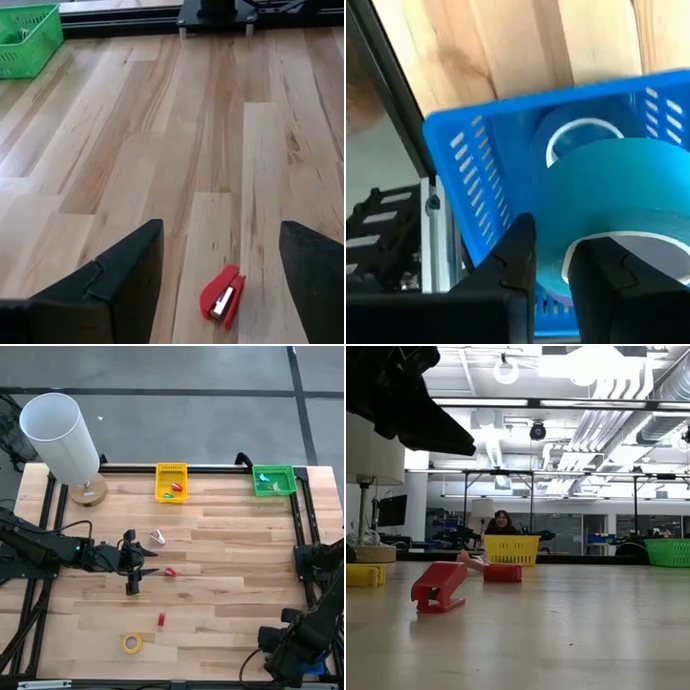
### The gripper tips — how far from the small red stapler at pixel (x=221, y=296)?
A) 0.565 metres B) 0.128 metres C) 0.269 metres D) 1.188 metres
B

